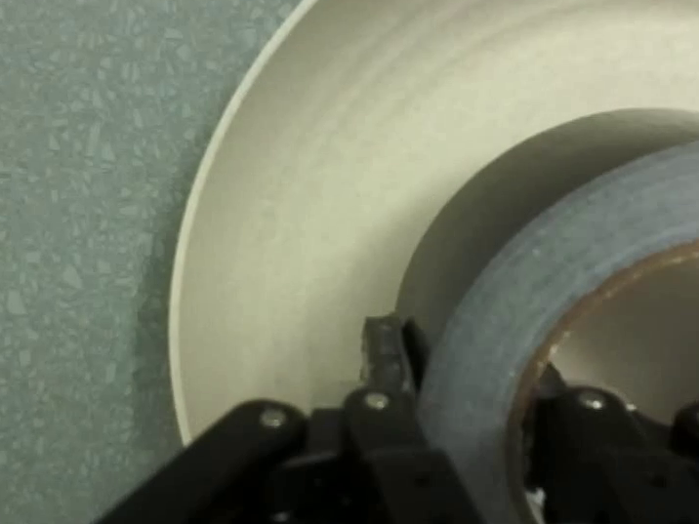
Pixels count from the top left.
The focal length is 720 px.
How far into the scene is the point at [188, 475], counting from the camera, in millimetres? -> 104 mm
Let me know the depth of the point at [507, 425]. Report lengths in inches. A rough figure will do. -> 6 in
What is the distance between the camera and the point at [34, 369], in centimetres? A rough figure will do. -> 23 cm
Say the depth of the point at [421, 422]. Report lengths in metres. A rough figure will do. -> 0.14 m
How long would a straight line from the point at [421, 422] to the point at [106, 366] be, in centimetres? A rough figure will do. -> 13 cm
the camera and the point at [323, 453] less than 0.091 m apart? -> no
